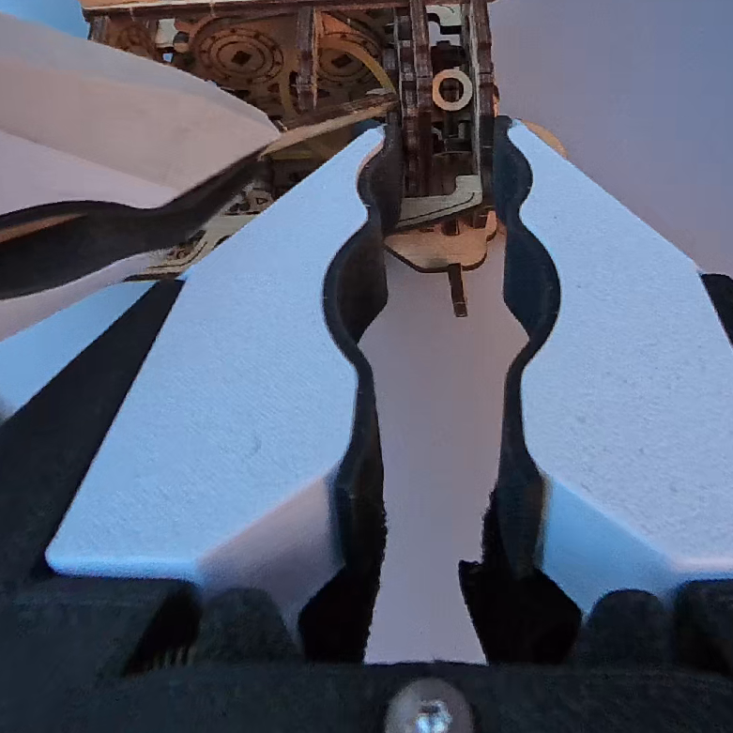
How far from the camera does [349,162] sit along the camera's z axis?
0.377 feet

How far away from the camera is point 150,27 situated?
14.7cm

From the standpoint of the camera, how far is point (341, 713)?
58 mm

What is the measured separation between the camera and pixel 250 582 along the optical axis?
7.4 cm

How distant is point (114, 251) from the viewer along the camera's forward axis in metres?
0.108

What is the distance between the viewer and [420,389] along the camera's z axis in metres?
0.217

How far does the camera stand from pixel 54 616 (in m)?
0.070

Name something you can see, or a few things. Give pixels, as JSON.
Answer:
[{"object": "pale laser-cut wooden model", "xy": [323, 69]}]

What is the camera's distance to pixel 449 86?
0.142 m
